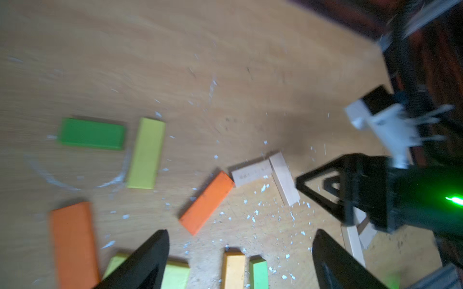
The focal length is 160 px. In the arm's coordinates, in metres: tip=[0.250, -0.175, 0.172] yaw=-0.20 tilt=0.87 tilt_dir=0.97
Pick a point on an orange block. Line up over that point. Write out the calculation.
Orange block: at (207, 201)
Spot straight below the gripper: (191, 217)
Offset right in the image ~ 0.022 m
Offset up in the image ~ 0.019 m
Image right, in the arm's axes = (cos(yaw), sin(yaw)) = (cos(-0.20), sin(-0.20)) = (0.980, -0.199)
Image up, in the arm's axes = (-sin(yaw), cos(yaw)) = (0.199, 0.980)
Move = offset right * image right + offset up * image up = 0.022 * (0.980, -0.199) + 0.019 * (0.199, 0.980) = (0.025, 0.014) m
Goal = tip + move = (0.250, -0.175) + (0.025, 0.014) = (0.275, -0.161) m
Distance to move = sqrt(0.025**2 + 0.014**2) = 0.029 m
Lined up to begin with (within 0.02 m)? 0.029 >= 0.02, so no
